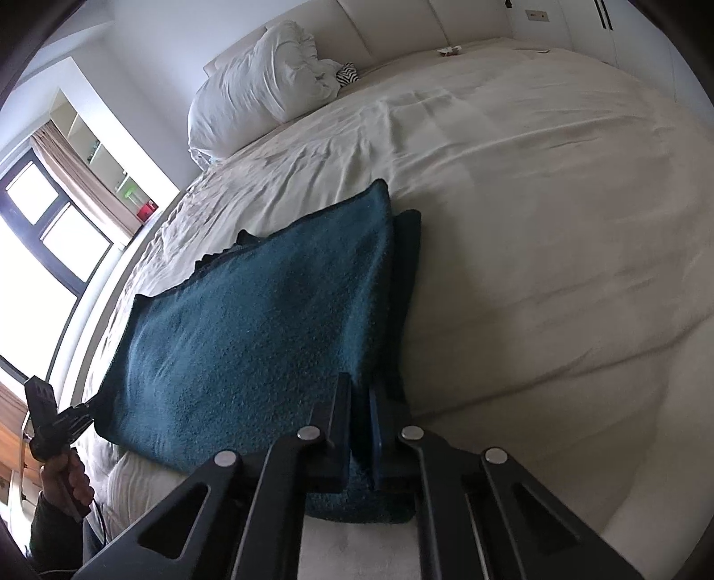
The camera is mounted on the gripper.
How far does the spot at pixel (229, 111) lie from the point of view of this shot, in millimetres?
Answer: Somewhere near 818 mm.
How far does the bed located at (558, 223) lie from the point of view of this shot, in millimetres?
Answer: Somewhere near 157 mm.
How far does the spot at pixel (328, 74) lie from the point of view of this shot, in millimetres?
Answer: Somewhere near 887 mm.
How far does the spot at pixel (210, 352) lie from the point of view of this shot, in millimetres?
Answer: Somewhere near 224 mm.
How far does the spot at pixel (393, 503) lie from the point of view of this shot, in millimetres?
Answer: Somewhere near 103 mm.
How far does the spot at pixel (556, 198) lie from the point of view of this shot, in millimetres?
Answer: Somewhere near 169 mm.
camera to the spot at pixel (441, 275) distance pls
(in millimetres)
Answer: It's 179 mm away.
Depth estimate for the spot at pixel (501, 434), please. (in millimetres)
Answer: Around 109 mm.
